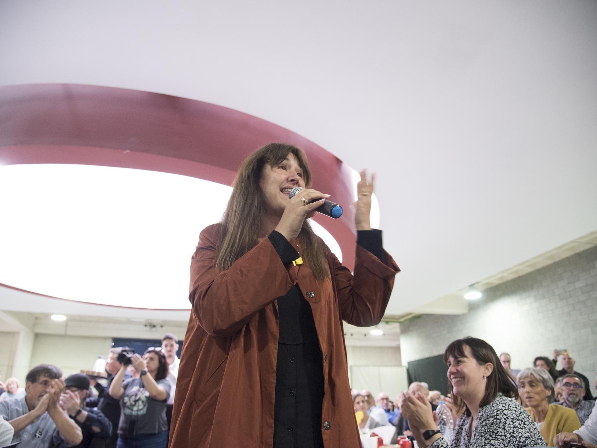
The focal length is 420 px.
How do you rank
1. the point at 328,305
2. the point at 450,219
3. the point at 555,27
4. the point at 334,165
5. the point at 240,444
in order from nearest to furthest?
the point at 240,444 < the point at 328,305 < the point at 555,27 < the point at 334,165 < the point at 450,219

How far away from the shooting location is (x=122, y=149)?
2843 millimetres

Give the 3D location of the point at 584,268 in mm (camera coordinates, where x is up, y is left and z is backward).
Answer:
(-733, -4737, -7022)

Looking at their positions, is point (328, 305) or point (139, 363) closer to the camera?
point (328, 305)

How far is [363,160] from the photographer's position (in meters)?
3.69

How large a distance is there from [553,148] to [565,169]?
0.44 metres

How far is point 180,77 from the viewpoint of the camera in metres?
2.77

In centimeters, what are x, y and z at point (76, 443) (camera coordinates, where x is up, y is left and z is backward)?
(-168, 170, -319)

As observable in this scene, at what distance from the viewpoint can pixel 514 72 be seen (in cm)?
284

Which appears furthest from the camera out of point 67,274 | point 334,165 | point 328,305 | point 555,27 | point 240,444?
point 67,274

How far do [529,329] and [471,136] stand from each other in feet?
19.9

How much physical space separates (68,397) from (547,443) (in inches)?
151

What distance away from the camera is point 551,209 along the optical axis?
472 centimetres

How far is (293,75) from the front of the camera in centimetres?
277

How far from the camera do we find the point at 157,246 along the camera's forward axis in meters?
5.28

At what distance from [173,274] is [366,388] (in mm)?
8761

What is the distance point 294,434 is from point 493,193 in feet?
13.1

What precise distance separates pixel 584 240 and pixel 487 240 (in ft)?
7.58

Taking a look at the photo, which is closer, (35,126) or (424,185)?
(35,126)

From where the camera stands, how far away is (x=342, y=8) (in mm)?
2305

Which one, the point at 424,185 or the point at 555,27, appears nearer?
the point at 555,27

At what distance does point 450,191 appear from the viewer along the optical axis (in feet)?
13.9

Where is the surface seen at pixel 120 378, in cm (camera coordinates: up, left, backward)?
(-151, 174, -405)
